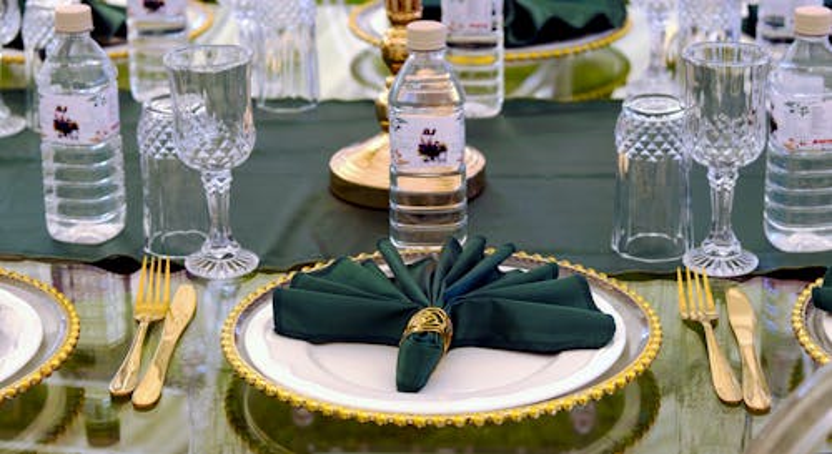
Is the crystal wine glass at column 213, row 142 nearer than 1 meter to the camera or not?
[A] Yes [B] No
B
Measure the gold tray at column 588, row 393 to the white ceramic plate at column 443, row 384, straight line.
[A] 0.11 meters [B] 0.05 meters
A
The folded green napkin at column 446, row 290 to the crystal wine glass at column 213, row 142, how far?
[A] 0.32 meters [B] 0.17 meters
A
I'm checking: the gold tray at column 588, row 393 further than 4 meters from the camera?
[A] No [B] Yes
A
Can you estimate how far the plastic water bottle at column 426, row 145 is from the spot at pixel column 634, row 320?
[A] 0.31 meters [B] 0.15 meters [C] 0.64 meters [D] 0.07 meters
A
camera to the white ceramic plate at column 443, row 384 distance pls
[A] 2.42 meters [B] 1.71 meters
B
